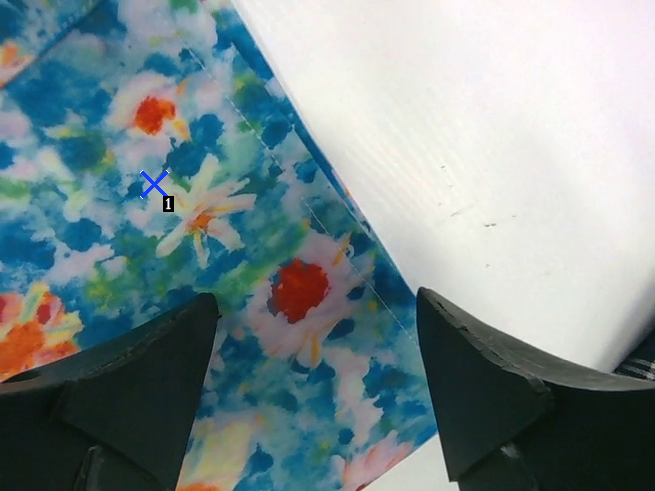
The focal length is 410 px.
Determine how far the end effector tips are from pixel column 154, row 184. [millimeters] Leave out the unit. 69
